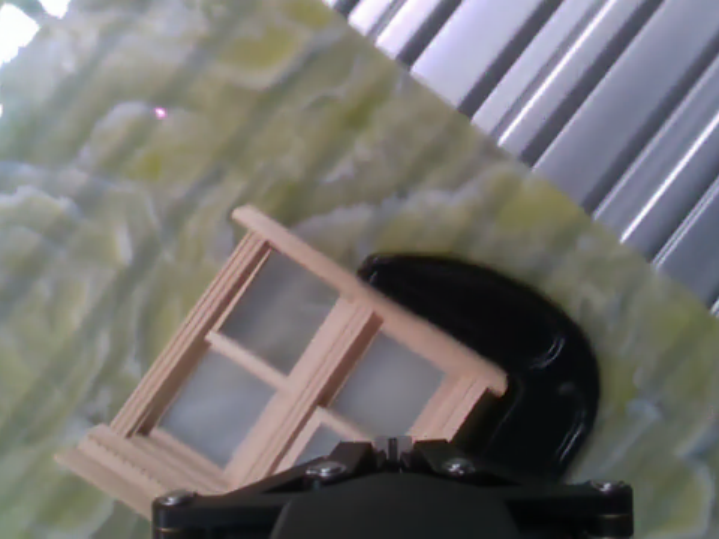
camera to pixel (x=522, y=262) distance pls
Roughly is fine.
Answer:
Approx. 13 inches
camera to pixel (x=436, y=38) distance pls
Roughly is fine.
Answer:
Approx. 13 inches
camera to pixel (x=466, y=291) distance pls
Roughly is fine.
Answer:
Approx. 12 inches
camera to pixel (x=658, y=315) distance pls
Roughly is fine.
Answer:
Approx. 13 inches
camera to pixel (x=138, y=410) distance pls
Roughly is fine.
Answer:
Approx. 13 inches
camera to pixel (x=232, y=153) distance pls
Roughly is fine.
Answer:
Approx. 13 inches
